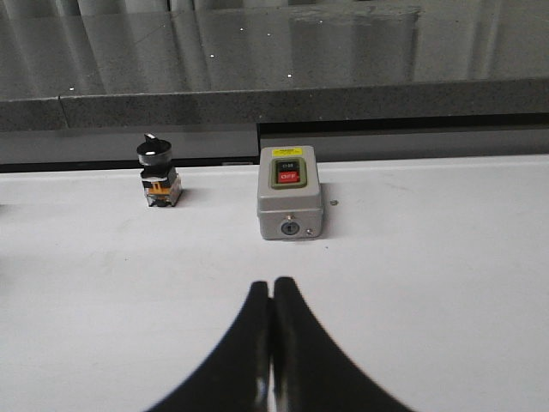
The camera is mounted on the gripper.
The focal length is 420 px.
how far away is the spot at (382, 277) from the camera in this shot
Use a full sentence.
The camera is separated from the spot at (382, 277) by 34.4 cm.
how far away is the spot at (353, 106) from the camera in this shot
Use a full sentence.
The camera is separated from the spot at (353, 106) by 46.8 cm.
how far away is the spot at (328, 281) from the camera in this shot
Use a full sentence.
The camera is separated from the spot at (328, 281) by 34.4 cm.
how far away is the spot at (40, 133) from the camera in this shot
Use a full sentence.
The camera is separated from the spot at (40, 133) by 51.6 cm.
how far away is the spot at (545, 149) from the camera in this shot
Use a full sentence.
The camera is separated from the spot at (545, 149) by 50.1 cm.
